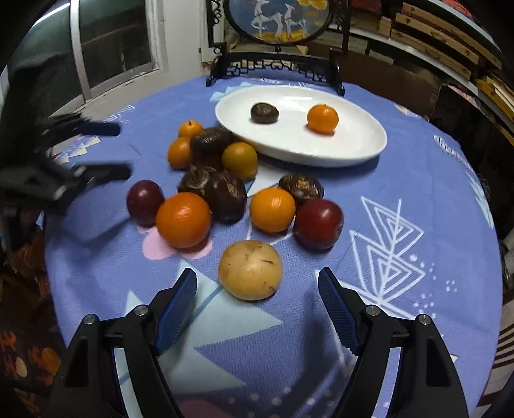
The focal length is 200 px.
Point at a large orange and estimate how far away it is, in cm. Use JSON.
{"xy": [183, 219], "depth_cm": 13.1}
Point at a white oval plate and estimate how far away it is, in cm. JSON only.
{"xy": [353, 144], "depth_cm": 24.4}
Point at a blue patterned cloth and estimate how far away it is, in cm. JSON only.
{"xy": [401, 192], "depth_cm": 19.9}
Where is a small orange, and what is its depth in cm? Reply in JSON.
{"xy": [323, 119], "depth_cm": 23.6}
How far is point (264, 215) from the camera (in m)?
0.147
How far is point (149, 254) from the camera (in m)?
0.147
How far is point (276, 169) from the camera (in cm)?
21.4
